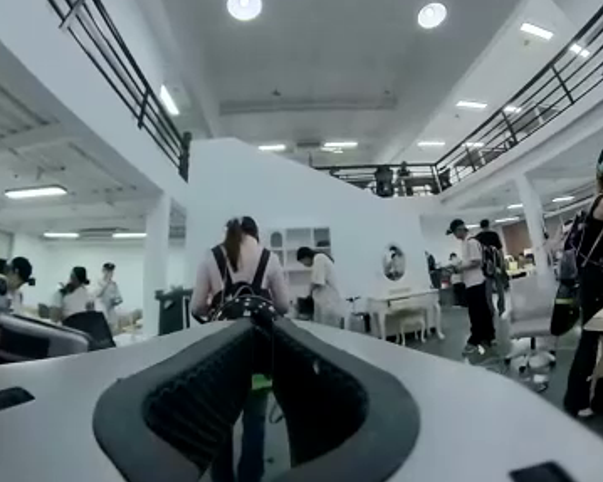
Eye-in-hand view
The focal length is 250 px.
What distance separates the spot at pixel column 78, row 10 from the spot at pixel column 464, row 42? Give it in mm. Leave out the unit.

6460

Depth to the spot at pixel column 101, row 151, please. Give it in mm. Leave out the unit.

1872

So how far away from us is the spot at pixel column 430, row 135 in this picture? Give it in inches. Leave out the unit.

315.6

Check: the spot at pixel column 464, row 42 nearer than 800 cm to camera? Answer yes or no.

yes

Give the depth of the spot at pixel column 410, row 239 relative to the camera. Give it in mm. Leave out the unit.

4388

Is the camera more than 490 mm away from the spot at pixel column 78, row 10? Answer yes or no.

yes

